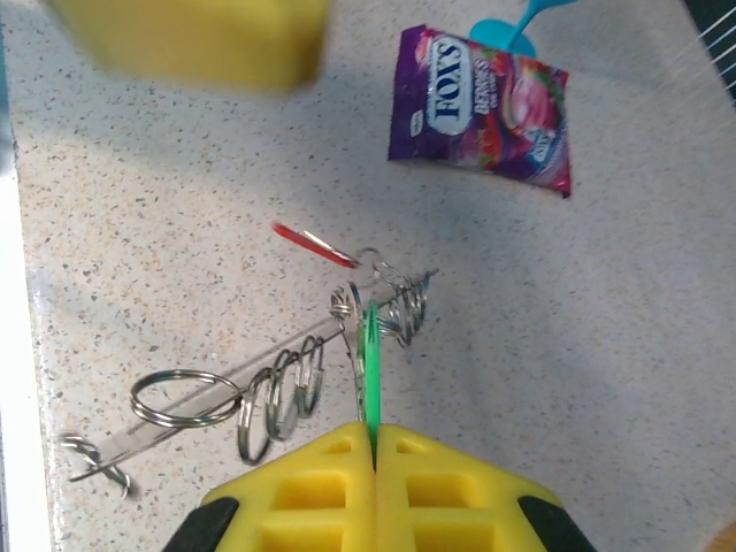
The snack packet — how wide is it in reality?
I'd say 15.1 centimetres.
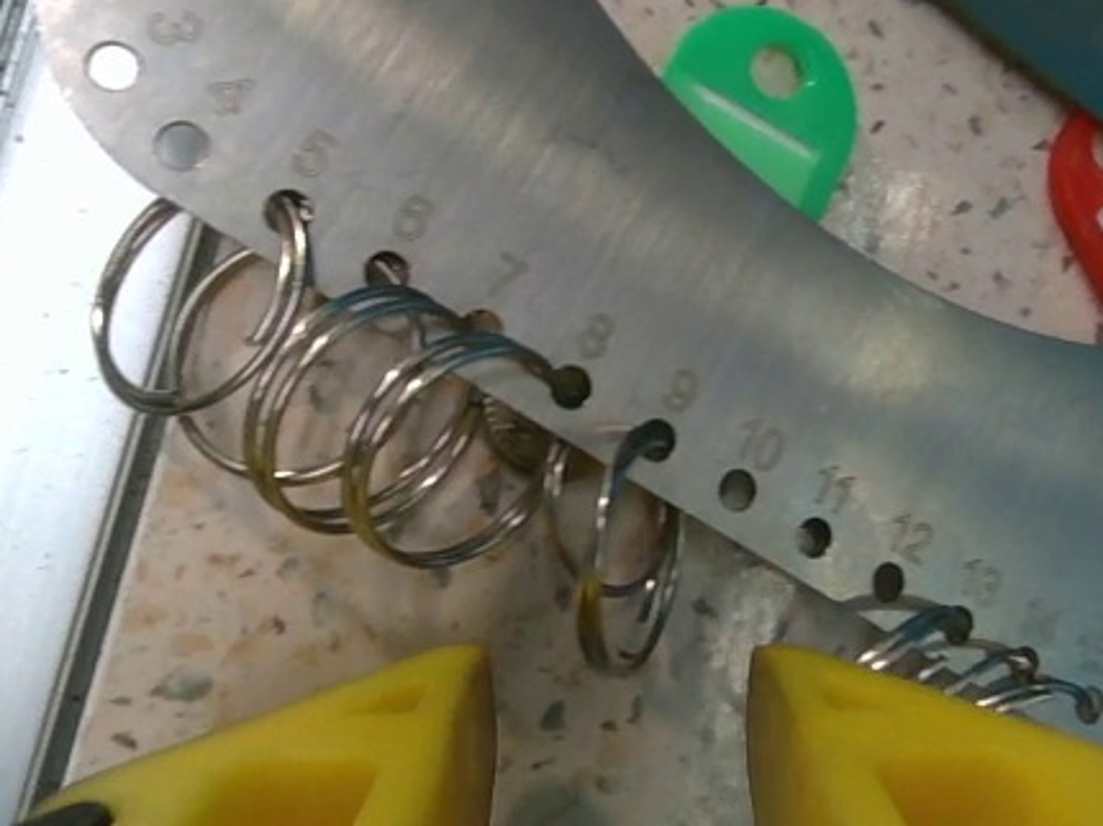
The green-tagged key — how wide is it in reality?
I'd say 2.2 centimetres.
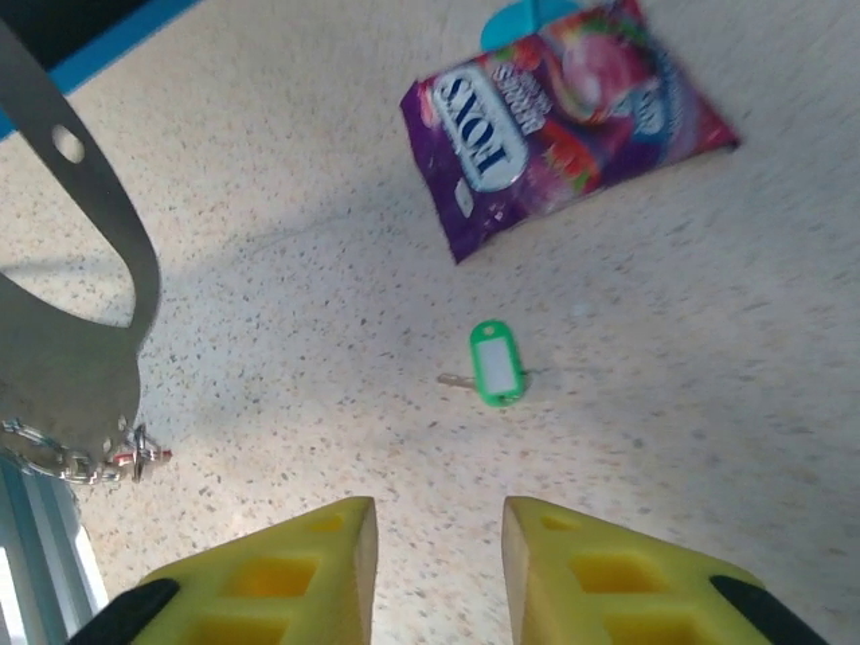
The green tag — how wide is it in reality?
I'd say 2.3 centimetres.
